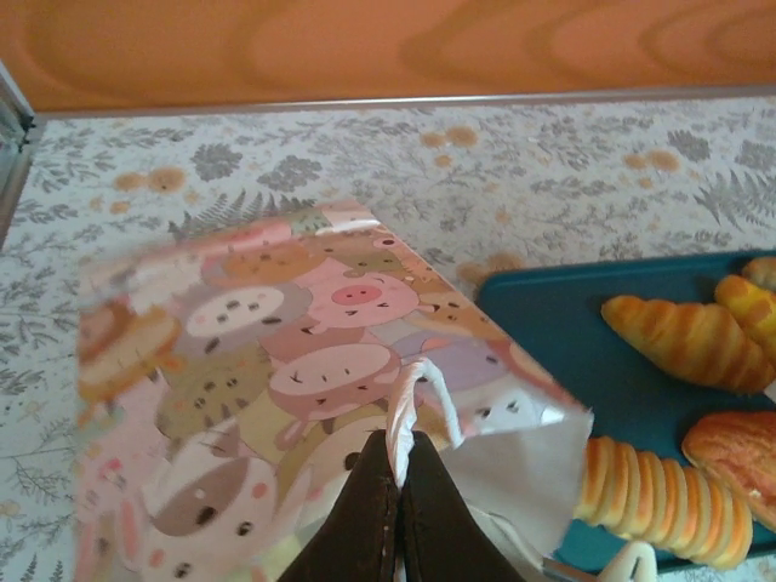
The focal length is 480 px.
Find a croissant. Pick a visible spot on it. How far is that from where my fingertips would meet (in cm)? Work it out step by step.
Where the fingertips would meet: pixel (397, 452), depth ≈ 9.6 cm
Croissant: pixel (696, 342), depth ≈ 40.2 cm
Ahead = object depth - fingertip depth = 40.2 - 9.6 = 30.6 cm
Right of the fingertips ≈ 26.2 cm
Down from the fingertips ≈ 1.2 cm
Straight-line distance = √(ahead² + right² + down²) = √(30.6² + 26.2² + 1.2²) = 40.3 cm
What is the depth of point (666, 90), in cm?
69.4
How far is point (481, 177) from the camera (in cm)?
56.3
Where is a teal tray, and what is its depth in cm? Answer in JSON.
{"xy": [548, 308], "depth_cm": 46.3}
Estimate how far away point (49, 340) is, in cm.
41.4
